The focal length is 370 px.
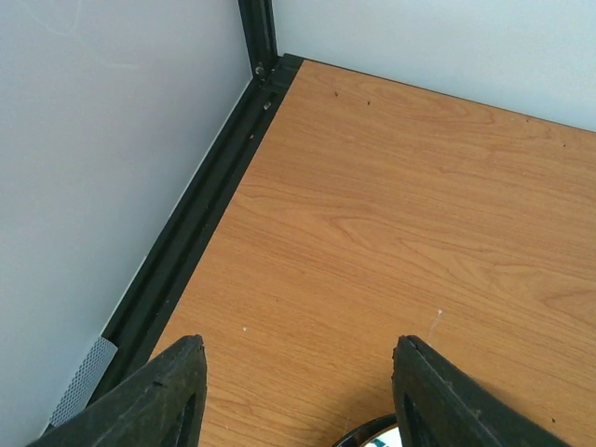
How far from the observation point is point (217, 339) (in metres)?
0.324

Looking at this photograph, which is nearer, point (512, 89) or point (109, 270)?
point (109, 270)

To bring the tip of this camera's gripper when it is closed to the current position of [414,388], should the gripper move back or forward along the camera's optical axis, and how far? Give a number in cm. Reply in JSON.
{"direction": "back", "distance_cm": 1.7}

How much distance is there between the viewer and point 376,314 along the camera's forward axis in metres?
0.327

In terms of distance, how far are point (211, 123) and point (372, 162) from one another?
0.202m

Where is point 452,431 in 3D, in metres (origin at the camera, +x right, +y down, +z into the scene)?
(0.026, 0.035, 0.061)

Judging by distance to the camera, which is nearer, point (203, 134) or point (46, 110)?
point (46, 110)

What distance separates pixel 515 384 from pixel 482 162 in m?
0.218

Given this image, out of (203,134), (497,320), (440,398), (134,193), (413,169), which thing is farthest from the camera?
(203,134)

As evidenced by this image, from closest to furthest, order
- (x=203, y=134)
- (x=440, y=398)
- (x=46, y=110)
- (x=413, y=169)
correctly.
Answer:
1. (x=440, y=398)
2. (x=46, y=110)
3. (x=413, y=169)
4. (x=203, y=134)

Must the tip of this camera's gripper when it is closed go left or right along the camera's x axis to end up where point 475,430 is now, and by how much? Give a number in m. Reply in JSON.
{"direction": "right", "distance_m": 0.025}

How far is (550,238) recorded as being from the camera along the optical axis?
348 mm

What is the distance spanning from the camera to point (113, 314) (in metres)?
0.379

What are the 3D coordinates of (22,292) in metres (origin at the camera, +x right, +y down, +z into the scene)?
(-0.203, 0.051, 0.268)

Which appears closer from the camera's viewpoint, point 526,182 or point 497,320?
point 497,320

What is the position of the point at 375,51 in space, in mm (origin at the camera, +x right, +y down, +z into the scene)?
(96, -206, 432)

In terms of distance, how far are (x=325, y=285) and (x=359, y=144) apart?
0.164m

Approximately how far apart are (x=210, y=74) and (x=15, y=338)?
0.315m

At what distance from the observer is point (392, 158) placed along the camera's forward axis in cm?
39.4

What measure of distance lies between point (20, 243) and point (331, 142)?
0.298 metres

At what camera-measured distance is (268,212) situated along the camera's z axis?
0.374m

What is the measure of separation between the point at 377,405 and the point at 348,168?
230 mm

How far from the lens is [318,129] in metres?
0.415

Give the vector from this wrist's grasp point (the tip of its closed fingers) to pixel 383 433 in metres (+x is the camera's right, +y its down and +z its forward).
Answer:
(0.061, 0.113, 0.161)

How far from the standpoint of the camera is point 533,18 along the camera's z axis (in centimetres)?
33.5

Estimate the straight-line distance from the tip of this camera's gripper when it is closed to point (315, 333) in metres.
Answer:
0.236

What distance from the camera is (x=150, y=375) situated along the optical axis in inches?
2.73
